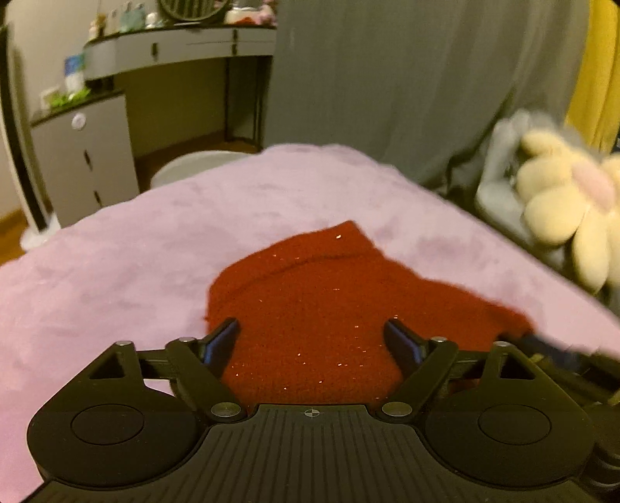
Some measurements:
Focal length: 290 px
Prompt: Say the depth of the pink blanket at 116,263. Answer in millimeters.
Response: Roughly 223 mm.

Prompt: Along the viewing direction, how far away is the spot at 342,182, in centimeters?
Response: Close to 38 cm.

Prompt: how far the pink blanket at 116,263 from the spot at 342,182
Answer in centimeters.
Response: Looks like 29 cm.

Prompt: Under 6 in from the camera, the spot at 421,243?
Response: no

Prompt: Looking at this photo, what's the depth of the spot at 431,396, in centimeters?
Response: Somewhere near 7 cm.

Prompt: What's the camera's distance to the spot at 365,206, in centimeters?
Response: The depth is 34 cm.

